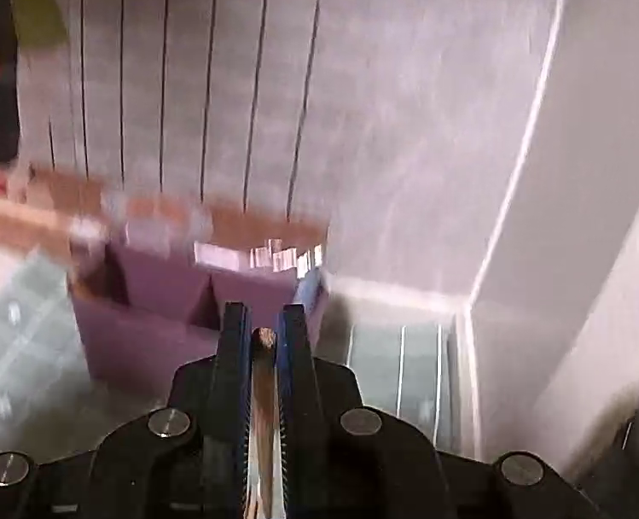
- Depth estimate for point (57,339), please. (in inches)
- 17.7 inches
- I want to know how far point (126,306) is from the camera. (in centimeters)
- 44.7 centimeters
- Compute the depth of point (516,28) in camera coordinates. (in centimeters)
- 34.9 centimeters
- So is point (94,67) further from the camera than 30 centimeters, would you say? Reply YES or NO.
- YES
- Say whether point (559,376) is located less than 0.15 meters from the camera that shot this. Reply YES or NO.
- NO
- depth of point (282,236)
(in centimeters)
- 48.1 centimeters
